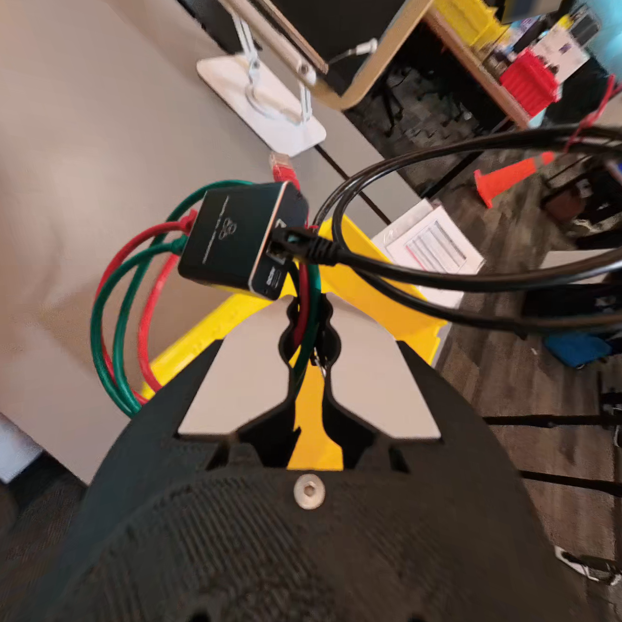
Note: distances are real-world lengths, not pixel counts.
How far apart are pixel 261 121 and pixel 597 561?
2251mm

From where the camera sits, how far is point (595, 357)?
1.93m

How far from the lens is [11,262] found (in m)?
0.25

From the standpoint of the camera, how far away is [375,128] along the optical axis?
2095mm

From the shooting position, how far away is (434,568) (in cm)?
4.1

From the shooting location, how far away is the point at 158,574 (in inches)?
1.59

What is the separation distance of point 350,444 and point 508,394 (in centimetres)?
210.9

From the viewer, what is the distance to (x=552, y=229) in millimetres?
3225

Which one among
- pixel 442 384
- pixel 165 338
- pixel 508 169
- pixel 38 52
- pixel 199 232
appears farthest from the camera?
pixel 508 169

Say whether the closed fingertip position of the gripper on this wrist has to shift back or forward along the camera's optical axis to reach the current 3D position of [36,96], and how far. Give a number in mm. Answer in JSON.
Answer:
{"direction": "forward", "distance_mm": 175}

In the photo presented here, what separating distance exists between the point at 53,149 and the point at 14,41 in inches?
6.69

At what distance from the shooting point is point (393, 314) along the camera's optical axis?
390mm

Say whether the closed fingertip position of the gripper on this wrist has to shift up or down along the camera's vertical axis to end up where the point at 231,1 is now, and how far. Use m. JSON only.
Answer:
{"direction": "up", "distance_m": 0.406}

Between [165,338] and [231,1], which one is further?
[231,1]

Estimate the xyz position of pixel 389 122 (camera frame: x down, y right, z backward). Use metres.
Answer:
(-1.599, 0.664, -2.214)

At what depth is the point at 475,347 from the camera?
1.71m

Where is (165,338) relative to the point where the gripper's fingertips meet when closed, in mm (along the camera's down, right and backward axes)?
(38, -162, -145)

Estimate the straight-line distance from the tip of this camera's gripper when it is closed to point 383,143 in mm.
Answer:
2394

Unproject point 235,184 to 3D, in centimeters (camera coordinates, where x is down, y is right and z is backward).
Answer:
(-8.2, -4.9, -16.9)

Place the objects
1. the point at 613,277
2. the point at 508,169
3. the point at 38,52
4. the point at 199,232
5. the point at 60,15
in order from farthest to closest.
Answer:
1. the point at 508,169
2. the point at 613,277
3. the point at 60,15
4. the point at 38,52
5. the point at 199,232

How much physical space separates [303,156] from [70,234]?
0.40 m

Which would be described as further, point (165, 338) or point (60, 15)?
point (60, 15)

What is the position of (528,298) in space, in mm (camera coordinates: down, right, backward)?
(-109, 1856, -2230)

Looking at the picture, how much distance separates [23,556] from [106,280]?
0.48 m

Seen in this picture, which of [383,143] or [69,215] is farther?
[383,143]

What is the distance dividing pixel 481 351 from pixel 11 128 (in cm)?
210.1

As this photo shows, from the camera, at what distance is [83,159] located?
319 millimetres
